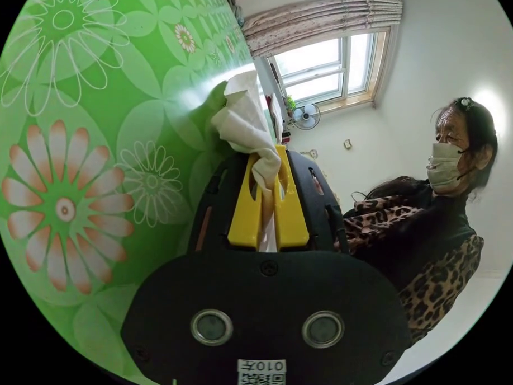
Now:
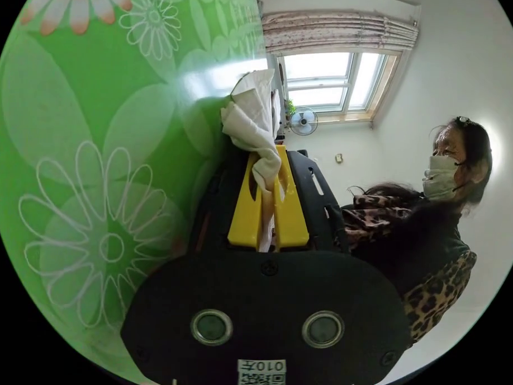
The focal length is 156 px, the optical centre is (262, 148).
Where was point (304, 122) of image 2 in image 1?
[306, 116]
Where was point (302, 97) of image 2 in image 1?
[300, 90]
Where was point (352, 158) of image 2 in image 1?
[360, 142]
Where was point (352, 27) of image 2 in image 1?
[335, 12]
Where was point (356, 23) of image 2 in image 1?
[339, 8]
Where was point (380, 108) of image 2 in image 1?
[379, 87]
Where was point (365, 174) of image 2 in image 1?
[375, 156]
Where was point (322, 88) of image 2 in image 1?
[318, 77]
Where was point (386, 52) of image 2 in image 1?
[375, 30]
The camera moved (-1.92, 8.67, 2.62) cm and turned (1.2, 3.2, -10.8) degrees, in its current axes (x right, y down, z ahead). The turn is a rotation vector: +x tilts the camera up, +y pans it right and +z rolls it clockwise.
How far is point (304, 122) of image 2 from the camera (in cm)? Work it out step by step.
Same point in image 1: (306, 116)
Lens distortion: small
Without the rotation = (306, 116) rotated by (-1.2, -3.2, 10.8) degrees = (301, 128)
Shift in y = 128 − 122 = 6 px, too small to triangulate
Depth by eye ≈ 252.6 cm
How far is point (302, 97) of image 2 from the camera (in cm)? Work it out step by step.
Same point in image 1: (300, 90)
Lens distortion: small
Without the rotation = (300, 90) rotated by (-1.2, -3.2, 10.8) degrees = (300, 102)
Shift in y = 102 − 97 = 5 px, too small to triangulate
Depth by eye ≈ 297.6 cm
